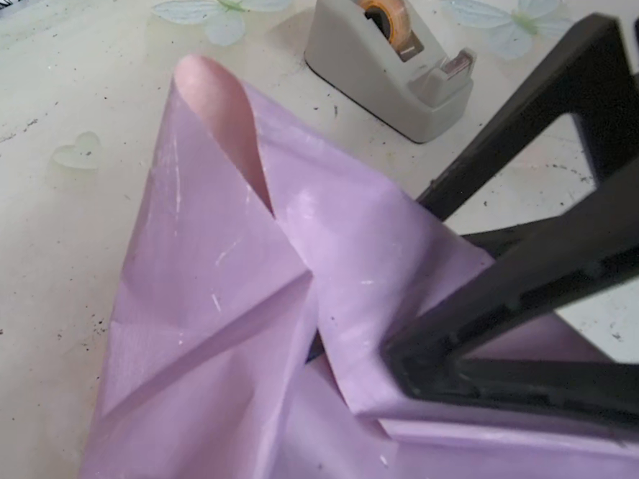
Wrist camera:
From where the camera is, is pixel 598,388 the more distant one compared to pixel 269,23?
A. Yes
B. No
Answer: B
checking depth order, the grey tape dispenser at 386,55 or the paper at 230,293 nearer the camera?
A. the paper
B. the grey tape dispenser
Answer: A
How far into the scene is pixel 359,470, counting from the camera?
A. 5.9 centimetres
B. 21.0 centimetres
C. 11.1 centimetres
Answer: C
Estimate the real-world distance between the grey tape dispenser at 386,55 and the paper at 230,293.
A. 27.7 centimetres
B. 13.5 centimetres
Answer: A
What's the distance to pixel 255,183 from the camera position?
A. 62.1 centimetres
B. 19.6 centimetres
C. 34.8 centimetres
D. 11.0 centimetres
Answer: D
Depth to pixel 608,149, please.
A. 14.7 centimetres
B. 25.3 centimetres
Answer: A
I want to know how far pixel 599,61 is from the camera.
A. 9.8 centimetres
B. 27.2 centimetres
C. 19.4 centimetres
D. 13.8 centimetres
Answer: D
